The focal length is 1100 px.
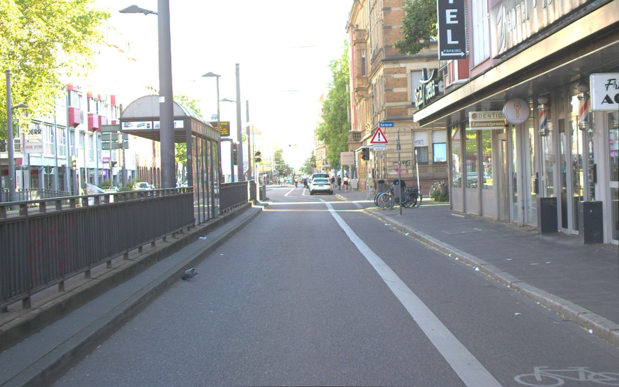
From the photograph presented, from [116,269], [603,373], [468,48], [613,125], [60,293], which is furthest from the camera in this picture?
[468,48]

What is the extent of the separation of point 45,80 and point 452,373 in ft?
179

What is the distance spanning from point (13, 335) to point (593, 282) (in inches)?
321

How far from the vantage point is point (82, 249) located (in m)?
12.1

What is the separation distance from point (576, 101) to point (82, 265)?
496 inches

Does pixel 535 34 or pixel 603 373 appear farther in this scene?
pixel 535 34

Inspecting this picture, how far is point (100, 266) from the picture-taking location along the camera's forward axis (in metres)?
13.0

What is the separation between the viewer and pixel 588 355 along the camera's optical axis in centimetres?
929

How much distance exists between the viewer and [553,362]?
9012 mm

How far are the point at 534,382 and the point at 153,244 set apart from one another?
403 inches

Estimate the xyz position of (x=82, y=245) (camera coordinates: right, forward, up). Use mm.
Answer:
(-2465, 12084, -609)

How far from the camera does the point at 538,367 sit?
8.77 metres

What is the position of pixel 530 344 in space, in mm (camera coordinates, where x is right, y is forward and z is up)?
(1999, 9885, -1379)

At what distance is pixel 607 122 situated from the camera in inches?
760

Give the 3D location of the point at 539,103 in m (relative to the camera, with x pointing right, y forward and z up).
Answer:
(5.18, 24.62, 1.90)

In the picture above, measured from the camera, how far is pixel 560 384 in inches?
315

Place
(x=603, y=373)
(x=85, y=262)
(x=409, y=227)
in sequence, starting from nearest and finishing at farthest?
(x=603, y=373)
(x=85, y=262)
(x=409, y=227)

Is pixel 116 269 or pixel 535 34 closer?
pixel 116 269

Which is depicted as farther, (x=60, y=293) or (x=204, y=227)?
(x=204, y=227)

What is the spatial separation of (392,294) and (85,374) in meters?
6.24

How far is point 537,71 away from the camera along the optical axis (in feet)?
66.8

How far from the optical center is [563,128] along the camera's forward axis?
22.7 m

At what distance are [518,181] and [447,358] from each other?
62.3 feet
